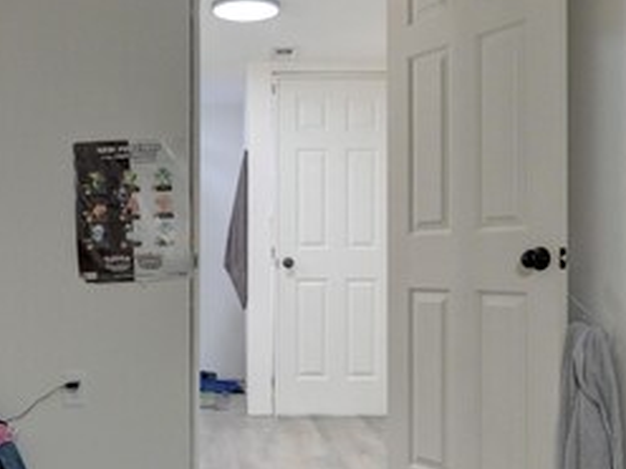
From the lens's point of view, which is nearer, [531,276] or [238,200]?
[531,276]

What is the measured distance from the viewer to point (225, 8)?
3.82 m

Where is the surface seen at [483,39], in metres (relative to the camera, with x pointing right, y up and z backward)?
(0.48, 0.55, -2.32)

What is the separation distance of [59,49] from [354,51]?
2458mm

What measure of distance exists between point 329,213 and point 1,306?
277 cm

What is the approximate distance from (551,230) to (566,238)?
0.06 meters

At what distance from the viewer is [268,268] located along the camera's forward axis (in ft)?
16.8

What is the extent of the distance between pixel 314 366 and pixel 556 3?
332 cm

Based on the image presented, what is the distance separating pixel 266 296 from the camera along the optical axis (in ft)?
16.7

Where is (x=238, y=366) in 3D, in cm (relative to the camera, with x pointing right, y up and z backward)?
(-59, -105, -609)

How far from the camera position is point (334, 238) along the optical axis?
16.7ft

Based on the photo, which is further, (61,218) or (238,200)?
(238,200)

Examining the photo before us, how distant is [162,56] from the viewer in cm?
272

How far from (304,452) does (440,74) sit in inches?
91.8

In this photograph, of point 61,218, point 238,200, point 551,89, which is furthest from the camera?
point 238,200

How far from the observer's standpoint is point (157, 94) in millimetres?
2714

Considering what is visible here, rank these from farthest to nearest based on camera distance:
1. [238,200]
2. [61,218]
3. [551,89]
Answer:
[238,200], [61,218], [551,89]

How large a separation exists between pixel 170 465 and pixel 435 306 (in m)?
1.04

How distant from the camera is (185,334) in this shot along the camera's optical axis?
2.66m

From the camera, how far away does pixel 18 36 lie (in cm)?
269

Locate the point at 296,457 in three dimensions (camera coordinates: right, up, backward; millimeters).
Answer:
(-88, -1152, -3958)

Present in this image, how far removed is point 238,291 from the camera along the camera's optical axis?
5.49 m
